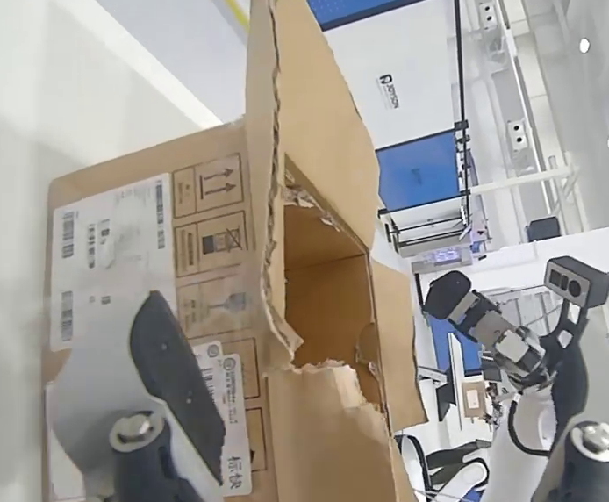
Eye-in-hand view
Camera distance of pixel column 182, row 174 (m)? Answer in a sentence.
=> The camera is separated from pixel column 182, row 174 by 0.285 meters.
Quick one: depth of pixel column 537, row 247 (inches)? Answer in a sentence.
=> From where the picture was taken, pixel column 537, row 247 is about 216.6 inches away.
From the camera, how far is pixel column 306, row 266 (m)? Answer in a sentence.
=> Pixel column 306, row 266 appears at a camera distance of 0.560 meters.
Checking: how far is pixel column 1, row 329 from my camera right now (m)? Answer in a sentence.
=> Looking through the camera, pixel column 1, row 329 is about 0.276 meters away.
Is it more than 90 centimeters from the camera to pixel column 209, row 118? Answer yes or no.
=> No.
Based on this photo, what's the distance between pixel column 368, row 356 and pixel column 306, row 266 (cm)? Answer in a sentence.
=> Going straight from pixel column 368, row 356 to pixel column 306, row 266 covers 14.5 centimeters.
